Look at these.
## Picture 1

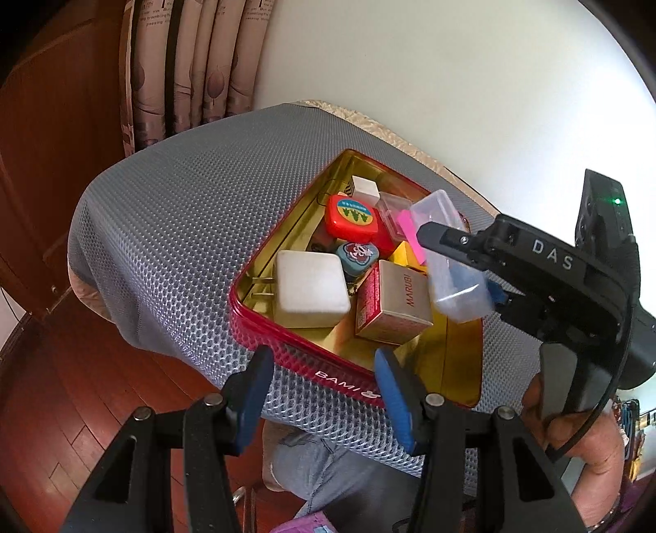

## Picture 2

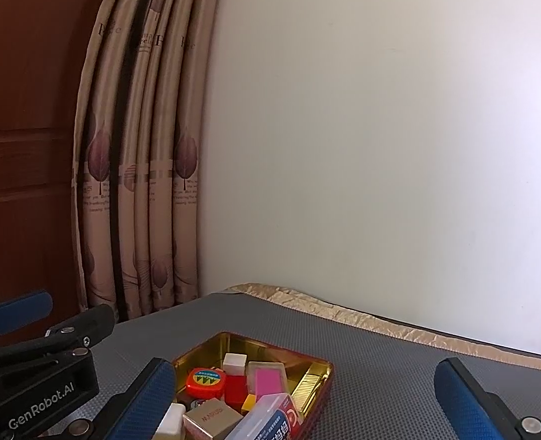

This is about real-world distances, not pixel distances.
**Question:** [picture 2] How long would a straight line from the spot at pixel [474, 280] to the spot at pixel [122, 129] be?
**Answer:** 933 millimeters

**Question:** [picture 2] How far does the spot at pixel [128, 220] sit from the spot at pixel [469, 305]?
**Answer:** 856 millimeters

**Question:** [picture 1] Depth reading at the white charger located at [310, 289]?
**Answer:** 168 millimeters

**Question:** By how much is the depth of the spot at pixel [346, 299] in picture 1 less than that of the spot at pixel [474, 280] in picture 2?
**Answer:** 348 millimeters

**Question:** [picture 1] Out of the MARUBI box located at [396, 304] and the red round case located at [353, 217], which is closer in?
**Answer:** The MARUBI box

